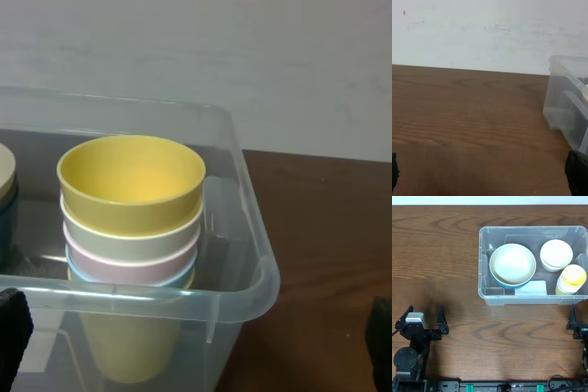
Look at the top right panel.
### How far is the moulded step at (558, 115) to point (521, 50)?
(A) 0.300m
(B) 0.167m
A

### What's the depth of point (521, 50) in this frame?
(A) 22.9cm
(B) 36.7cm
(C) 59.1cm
C

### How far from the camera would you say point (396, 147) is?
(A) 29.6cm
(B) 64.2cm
A

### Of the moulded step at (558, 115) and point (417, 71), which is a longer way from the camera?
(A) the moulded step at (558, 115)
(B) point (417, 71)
B

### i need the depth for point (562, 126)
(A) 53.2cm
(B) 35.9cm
B

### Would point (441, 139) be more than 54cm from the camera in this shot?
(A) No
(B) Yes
A

